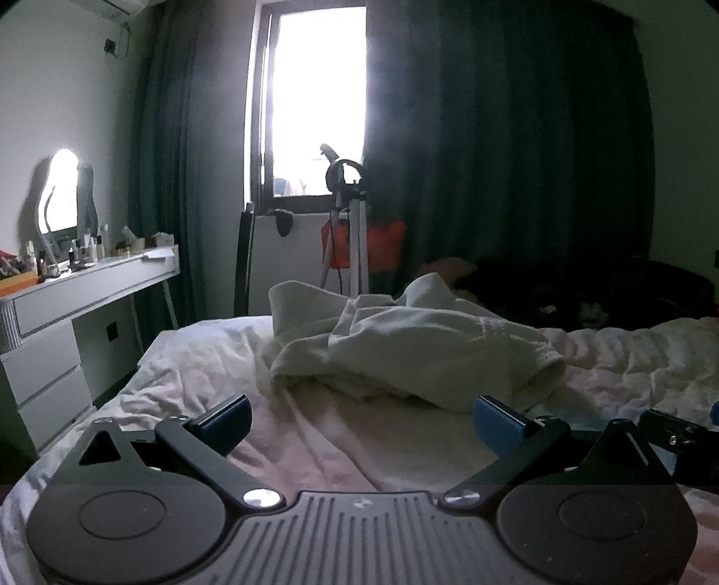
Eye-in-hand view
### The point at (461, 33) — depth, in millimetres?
1397 millimetres

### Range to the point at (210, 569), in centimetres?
3.6 centimetres

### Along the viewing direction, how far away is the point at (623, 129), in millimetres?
1374 millimetres

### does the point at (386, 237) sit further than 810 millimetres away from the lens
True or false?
true

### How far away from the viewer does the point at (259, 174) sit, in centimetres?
186.6 centimetres

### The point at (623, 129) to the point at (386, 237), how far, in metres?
1.580 metres

